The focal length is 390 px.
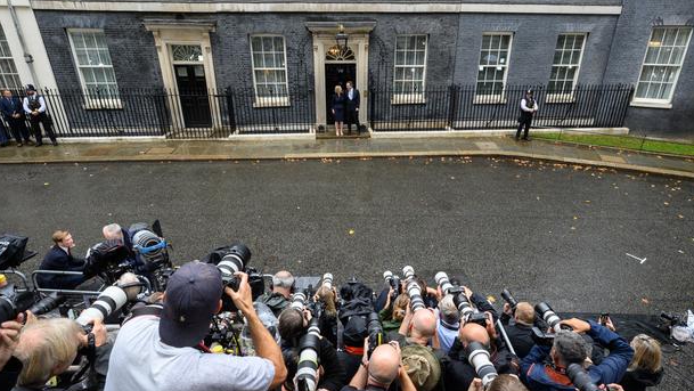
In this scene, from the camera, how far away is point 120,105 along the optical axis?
1345 centimetres

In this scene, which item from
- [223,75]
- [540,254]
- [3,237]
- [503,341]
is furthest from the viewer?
[223,75]

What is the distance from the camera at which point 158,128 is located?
13560 millimetres

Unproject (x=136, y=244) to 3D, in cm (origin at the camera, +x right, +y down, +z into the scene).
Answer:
(-252, 58, 463)

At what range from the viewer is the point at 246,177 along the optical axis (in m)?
10.4

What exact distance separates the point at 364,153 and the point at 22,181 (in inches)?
360

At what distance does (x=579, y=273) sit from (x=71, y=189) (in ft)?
36.3

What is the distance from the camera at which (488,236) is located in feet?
24.8

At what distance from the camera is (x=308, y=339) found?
2717mm

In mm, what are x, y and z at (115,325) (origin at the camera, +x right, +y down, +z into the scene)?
(-2031, 1138, 3406)

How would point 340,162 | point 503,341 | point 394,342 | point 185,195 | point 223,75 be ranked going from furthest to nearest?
point 223,75 → point 340,162 → point 185,195 → point 503,341 → point 394,342

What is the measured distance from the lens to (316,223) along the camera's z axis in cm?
799

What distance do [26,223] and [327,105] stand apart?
9573 millimetres

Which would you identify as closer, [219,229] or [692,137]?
[219,229]

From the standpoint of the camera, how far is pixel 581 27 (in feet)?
45.4

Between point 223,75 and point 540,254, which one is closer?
point 540,254

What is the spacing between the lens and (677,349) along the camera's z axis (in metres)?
4.92

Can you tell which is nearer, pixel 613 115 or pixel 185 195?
pixel 185 195

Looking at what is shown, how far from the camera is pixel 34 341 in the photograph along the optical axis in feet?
7.58

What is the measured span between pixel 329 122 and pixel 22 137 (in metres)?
10.3

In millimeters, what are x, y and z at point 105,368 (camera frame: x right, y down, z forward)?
(-1657, 1186, 2664)

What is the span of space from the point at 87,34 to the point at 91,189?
21.7ft

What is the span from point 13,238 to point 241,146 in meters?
8.48
